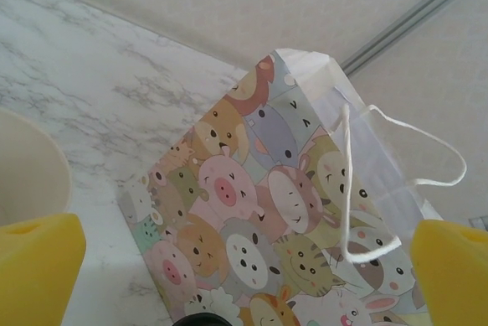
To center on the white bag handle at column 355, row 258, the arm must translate right.
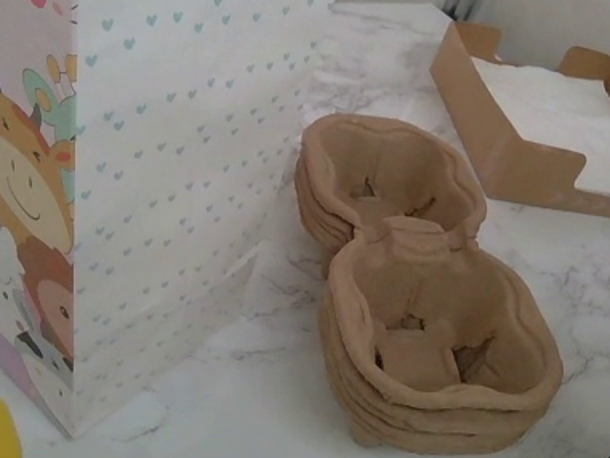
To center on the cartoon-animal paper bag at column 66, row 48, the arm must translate left.
